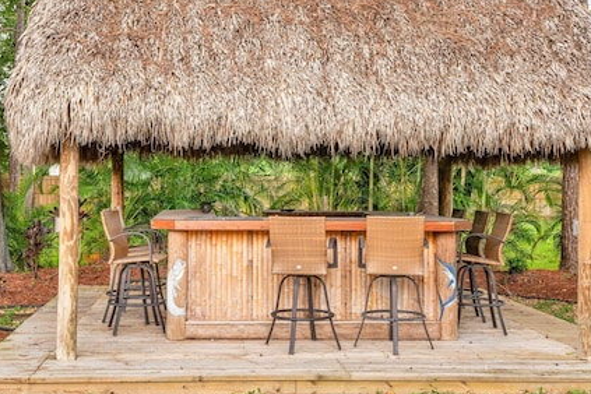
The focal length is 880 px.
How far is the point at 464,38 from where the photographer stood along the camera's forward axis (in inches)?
285

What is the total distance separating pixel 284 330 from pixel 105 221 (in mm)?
1788

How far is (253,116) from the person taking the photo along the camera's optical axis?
21.9ft

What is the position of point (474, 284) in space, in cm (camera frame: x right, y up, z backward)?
(166, -81, -811)

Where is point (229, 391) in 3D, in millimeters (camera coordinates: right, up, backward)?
(-467, -1390, -6333)

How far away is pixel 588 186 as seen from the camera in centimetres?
673

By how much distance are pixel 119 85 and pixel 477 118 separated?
2.73 meters

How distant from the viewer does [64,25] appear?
687 centimetres

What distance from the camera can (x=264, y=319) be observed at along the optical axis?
290 inches

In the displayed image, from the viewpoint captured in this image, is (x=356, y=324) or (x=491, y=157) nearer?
(x=356, y=324)

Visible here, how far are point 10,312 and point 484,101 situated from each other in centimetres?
610

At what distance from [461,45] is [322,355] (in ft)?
9.07

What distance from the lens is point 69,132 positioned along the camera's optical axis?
638 centimetres

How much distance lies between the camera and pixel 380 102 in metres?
6.77

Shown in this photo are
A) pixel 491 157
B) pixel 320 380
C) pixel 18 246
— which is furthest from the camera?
pixel 18 246

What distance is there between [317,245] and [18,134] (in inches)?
93.2

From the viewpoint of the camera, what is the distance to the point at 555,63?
6.99m

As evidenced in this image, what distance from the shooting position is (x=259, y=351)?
692cm

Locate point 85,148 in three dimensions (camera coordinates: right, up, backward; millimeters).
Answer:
(-2272, 525, -9600)

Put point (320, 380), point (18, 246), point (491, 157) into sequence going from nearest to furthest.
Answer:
point (320, 380) < point (491, 157) < point (18, 246)

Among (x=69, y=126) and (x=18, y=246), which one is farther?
(x=18, y=246)

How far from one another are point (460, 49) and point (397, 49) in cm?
52
